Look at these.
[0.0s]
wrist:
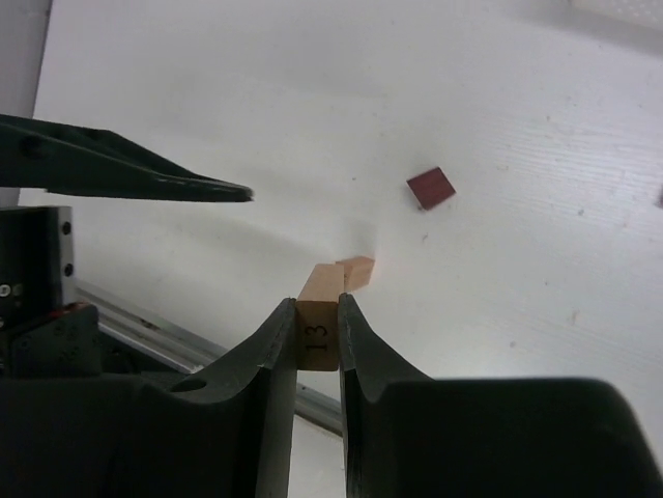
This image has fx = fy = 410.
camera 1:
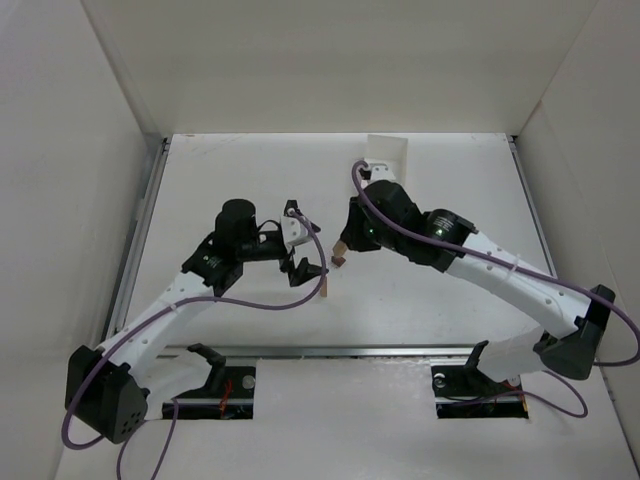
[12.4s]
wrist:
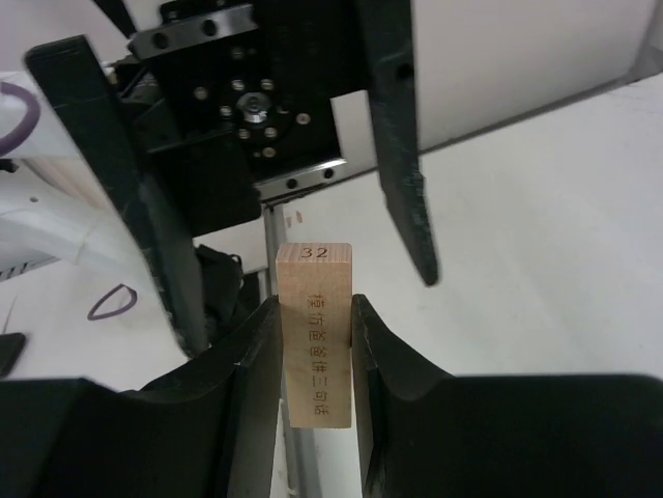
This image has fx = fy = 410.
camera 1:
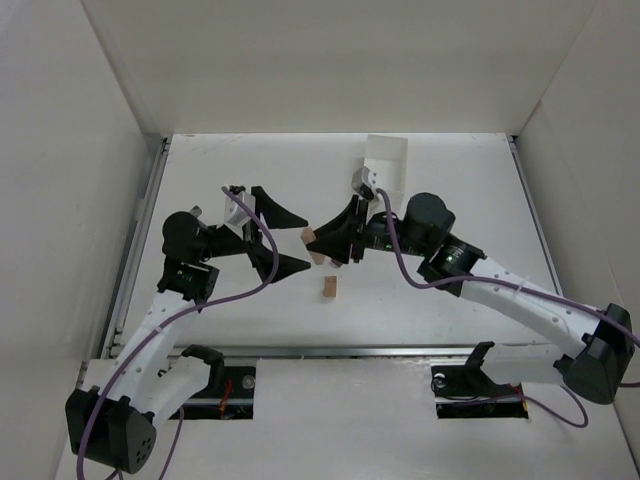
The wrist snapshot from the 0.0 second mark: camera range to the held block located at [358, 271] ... 14 inches.
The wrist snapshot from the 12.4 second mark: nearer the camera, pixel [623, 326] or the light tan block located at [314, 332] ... The light tan block located at [314, 332].
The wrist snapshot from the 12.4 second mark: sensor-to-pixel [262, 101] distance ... 7 inches.
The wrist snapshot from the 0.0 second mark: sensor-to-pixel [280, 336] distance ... 4 inches.
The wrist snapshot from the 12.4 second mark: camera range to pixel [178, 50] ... 6 inches.
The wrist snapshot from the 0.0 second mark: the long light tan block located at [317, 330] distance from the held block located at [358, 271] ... 9 inches.
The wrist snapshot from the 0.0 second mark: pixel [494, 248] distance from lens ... 14 inches.
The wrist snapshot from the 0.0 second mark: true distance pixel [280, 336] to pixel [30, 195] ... 24 inches.
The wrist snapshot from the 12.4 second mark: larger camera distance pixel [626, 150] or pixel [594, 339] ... Pixel [626, 150].
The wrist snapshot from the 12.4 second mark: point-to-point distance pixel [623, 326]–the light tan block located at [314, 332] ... 17 inches.
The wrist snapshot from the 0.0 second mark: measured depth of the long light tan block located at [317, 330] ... 5 inches.
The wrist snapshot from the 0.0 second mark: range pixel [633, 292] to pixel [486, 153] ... 6 inches.
